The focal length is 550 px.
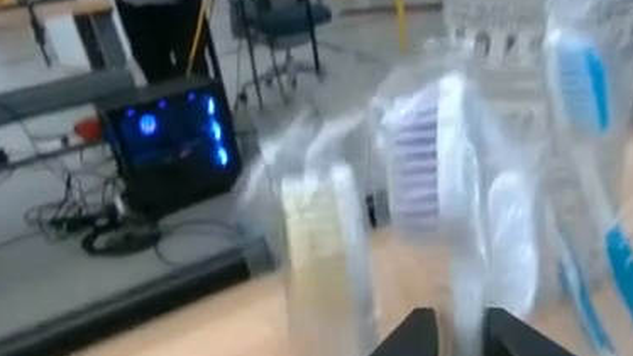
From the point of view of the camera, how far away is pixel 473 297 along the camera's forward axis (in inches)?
3.99

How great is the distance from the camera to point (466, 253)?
10.5cm

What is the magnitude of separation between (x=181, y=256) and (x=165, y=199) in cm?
42.8

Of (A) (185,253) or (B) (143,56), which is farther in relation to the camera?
(B) (143,56)

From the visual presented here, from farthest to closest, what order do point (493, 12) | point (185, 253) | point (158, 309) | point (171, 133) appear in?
point (171, 133), point (185, 253), point (158, 309), point (493, 12)

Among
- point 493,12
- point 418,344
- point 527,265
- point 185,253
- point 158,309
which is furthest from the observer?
point 185,253

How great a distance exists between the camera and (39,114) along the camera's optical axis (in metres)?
2.374

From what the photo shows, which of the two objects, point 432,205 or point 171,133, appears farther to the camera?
point 171,133

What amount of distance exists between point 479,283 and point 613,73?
202 mm

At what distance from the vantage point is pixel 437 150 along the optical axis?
109mm

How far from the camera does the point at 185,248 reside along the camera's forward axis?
7.142 feet

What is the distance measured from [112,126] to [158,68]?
1.295ft

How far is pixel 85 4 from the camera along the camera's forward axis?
91.75 inches

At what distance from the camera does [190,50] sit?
2.688 m

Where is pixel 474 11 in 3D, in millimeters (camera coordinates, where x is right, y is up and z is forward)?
(77, 80, 264)

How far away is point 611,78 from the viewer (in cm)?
25.5

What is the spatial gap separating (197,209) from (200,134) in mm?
317

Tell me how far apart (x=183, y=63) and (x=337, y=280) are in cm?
269.2

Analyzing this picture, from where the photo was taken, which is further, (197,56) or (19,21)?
(197,56)

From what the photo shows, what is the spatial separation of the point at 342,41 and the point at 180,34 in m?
2.188

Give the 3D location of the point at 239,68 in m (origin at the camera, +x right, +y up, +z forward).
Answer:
(-0.487, 0.713, 3.839)

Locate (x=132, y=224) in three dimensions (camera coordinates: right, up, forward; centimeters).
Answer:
(-73.6, -19.7, 237.2)

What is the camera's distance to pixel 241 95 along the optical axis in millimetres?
3522
